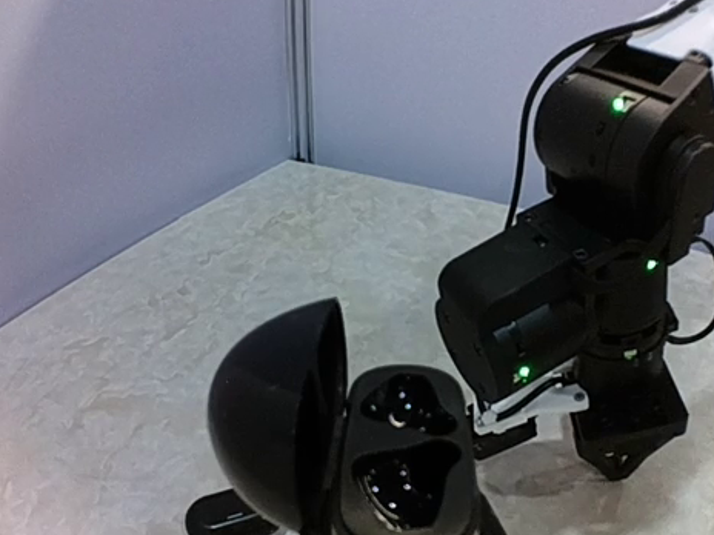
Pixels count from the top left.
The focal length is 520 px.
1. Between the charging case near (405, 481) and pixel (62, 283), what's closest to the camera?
The charging case near (405, 481)
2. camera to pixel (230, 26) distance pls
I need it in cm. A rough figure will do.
About 71 centimeters
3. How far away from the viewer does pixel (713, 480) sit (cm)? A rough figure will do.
About 31 centimeters
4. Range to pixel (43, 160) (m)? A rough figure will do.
About 0.52 meters
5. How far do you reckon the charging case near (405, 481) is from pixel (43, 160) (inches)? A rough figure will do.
About 24 inches
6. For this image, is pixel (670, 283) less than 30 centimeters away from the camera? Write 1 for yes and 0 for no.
0
